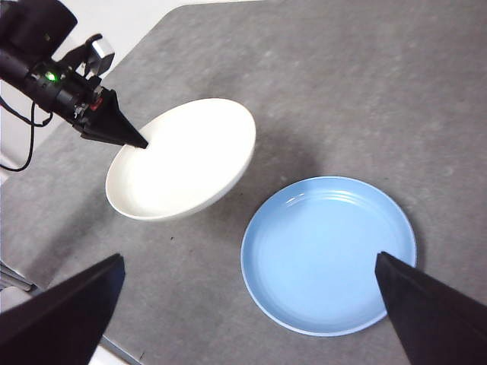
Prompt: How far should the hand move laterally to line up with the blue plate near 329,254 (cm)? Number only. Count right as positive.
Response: 9.4

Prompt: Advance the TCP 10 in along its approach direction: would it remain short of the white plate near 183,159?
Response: Yes.

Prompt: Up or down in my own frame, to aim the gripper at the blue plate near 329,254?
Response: down

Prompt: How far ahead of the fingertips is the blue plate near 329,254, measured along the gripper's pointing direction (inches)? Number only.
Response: 9.7

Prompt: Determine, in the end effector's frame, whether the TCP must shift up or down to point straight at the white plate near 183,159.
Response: down

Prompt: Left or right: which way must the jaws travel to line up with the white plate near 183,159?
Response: left

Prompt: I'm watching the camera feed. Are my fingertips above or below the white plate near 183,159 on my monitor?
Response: Below.

